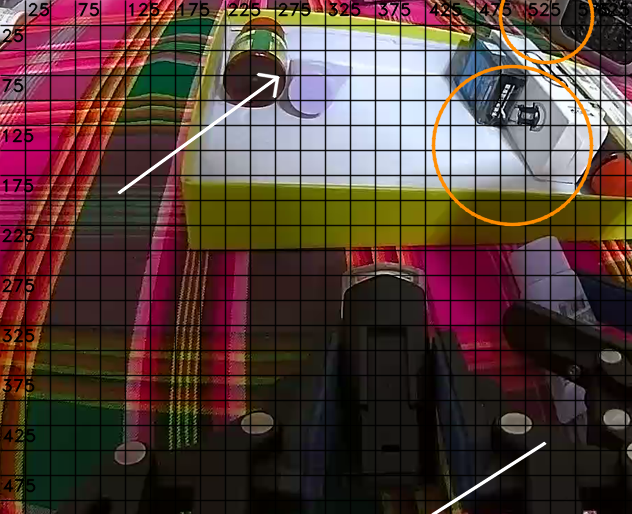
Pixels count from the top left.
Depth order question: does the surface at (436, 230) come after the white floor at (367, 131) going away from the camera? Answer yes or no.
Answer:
no
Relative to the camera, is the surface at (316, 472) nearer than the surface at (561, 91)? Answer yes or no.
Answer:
yes
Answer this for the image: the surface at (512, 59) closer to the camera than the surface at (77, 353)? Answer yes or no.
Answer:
no
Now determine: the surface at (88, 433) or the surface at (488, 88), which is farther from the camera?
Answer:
surface at (488, 88)
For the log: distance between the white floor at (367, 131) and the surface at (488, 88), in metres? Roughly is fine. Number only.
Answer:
0.08
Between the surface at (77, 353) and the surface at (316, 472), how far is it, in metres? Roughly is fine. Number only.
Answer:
0.09
